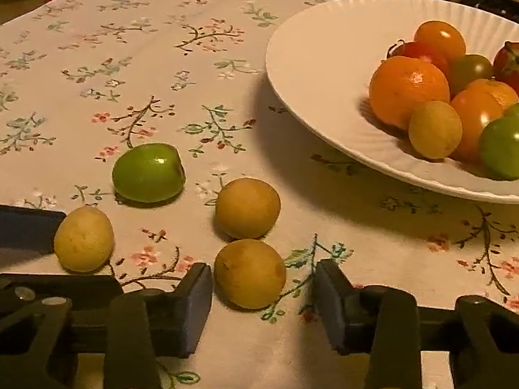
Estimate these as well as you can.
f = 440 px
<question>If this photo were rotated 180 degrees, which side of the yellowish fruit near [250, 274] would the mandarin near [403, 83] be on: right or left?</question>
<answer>left</answer>
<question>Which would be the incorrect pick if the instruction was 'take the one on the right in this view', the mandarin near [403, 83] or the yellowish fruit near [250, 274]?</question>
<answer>the yellowish fruit</answer>
